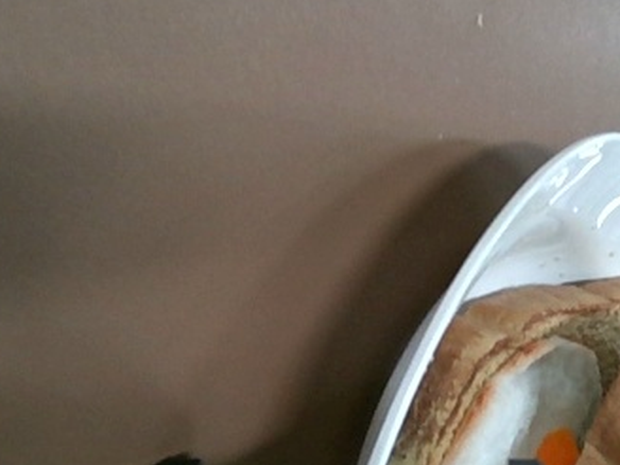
Input: Give the pixel coordinates of the plate.
Output: 585,225
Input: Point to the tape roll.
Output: tape roll not found
